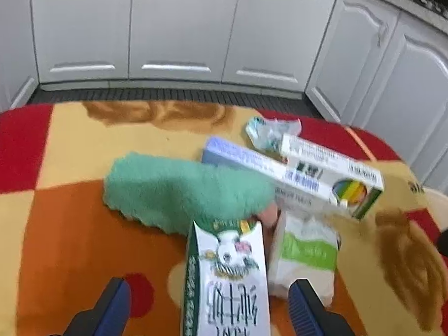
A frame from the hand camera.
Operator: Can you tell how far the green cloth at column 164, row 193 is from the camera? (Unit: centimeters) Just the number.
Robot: 21.7
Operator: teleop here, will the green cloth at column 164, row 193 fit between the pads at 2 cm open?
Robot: No.
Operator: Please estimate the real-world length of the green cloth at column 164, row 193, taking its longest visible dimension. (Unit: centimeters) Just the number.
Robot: 12.6
